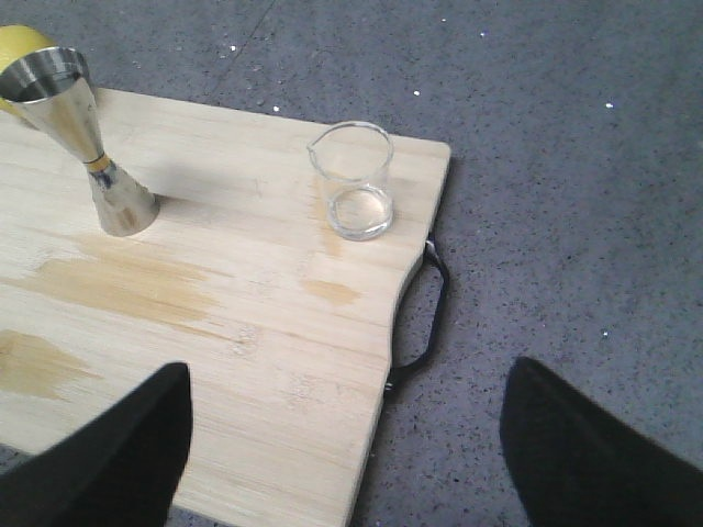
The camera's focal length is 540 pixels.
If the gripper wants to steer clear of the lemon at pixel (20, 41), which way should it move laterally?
right
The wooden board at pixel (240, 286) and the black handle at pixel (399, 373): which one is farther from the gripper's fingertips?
wooden board
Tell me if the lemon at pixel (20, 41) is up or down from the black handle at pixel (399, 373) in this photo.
up
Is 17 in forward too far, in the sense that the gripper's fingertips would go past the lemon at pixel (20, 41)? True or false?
true
